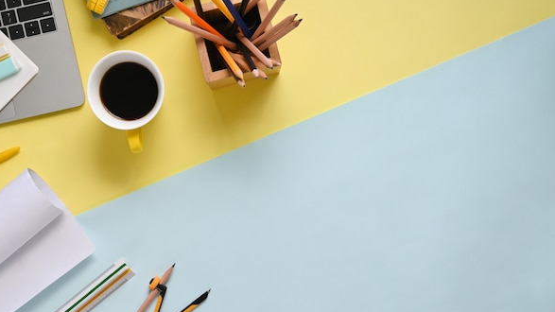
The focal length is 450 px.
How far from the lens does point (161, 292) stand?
0.58 metres

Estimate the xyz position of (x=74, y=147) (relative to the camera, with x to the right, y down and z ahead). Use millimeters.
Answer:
(-264, -10, 577)

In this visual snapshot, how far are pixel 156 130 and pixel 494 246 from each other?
1.55 ft

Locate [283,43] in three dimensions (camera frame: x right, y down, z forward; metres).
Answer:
(0.01, -0.15, 0.59)

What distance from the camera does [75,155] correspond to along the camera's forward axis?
577mm

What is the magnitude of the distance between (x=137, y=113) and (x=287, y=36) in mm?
217

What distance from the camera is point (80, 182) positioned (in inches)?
22.7

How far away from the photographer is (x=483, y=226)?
0.60 meters

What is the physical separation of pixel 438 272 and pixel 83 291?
47 cm

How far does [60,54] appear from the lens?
0.56 m

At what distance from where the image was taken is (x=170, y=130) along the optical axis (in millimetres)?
581

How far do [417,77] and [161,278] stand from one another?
0.43 metres

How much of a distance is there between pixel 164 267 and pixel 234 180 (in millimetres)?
146

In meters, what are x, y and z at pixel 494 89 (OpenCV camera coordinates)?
(0.29, -0.09, 0.60)

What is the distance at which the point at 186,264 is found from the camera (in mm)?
586

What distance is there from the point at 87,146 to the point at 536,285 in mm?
620

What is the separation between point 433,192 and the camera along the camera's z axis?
23.6 inches

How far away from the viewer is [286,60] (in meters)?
0.59
